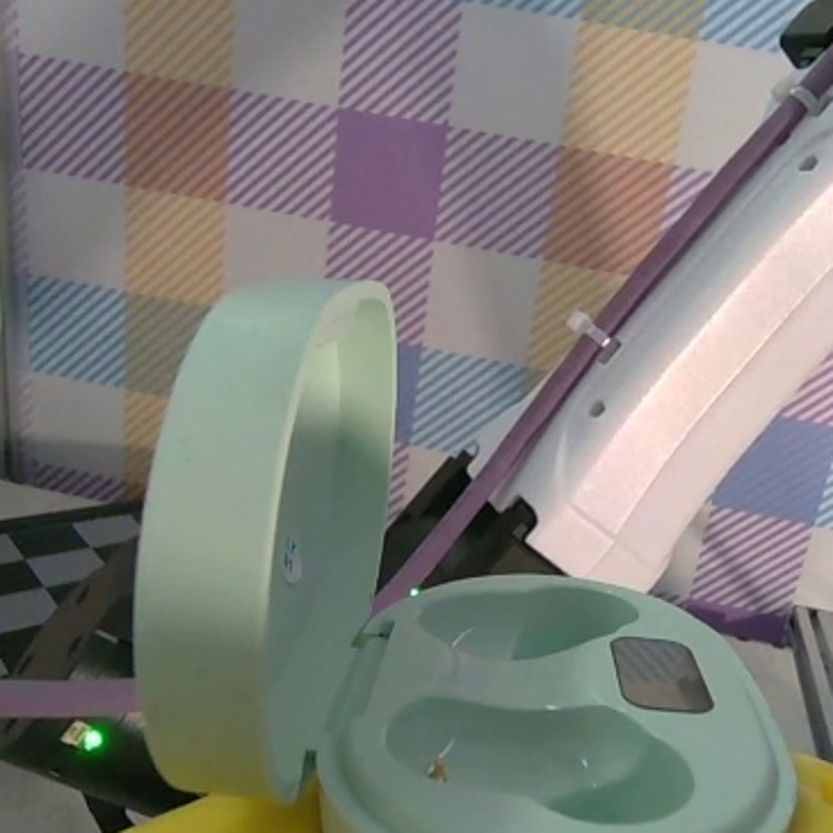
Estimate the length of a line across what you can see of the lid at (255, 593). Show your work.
Physical size ≈ 3.8 cm
Endpoints: (233, 793), (290, 284)
Size in the image = √((290 - 233)² + (793 - 284)²) = 512 px
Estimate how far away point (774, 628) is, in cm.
79.0
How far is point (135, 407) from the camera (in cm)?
80.1
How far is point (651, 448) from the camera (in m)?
0.260
